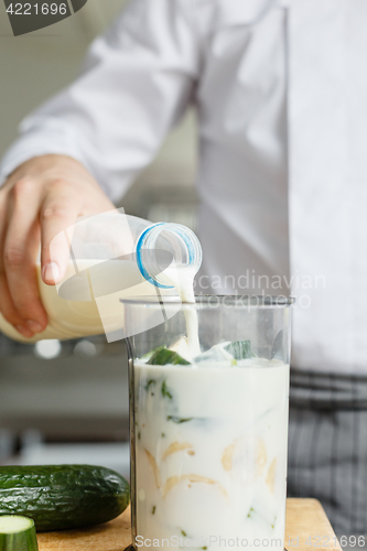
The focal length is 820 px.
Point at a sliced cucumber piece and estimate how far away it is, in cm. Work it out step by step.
Location: (166, 358)
Edge pixels: (151, 357), (189, 362)
Size in pixels = √((189 − 151)² + (362 − 357)²) = 38 px
True size ≈ 2.5 cm
Depth = focal length × true size ÷ size in pixels = 820 × 2.5 ÷ 38 = 53.9 cm
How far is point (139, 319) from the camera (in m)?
0.55
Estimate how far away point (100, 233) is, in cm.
65.8
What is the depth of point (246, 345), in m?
0.54
